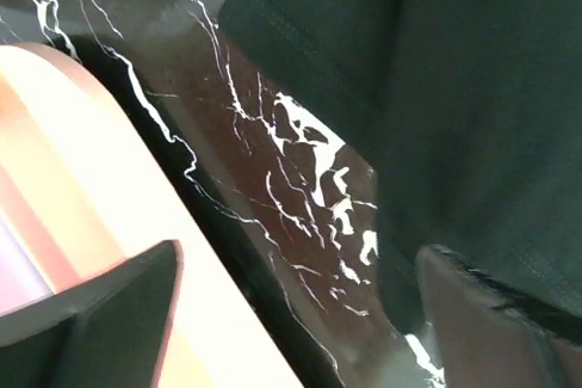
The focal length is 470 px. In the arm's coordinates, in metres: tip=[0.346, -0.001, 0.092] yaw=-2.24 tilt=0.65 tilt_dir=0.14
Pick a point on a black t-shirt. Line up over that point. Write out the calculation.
Black t-shirt: at (490, 49)
Going straight down, the gripper lands at: (384, 175)
Error right in the image ≈ 0.037 m
Error up in the image ≈ 0.058 m
Image right, in the arm's axes = (cos(yaw), sin(yaw)) = (cos(-2.24), sin(-2.24)) = (-0.620, -0.784)
Image up, in the arm's axes = (-sin(yaw), cos(yaw)) = (0.784, -0.620)
Move = error right * image right + error up * image up = 0.037 * (-0.620, -0.784) + 0.058 * (0.784, -0.620) = (0.023, -0.065) m
New position = tip + move = (0.346, -0.001) + (0.023, -0.065) = (0.369, -0.066) m
Distance to move = sqrt(0.023^2 + (-0.065)^2) = 0.069 m
Lined up to begin with (within 0.02 m)? 0.069 >= 0.02, so no
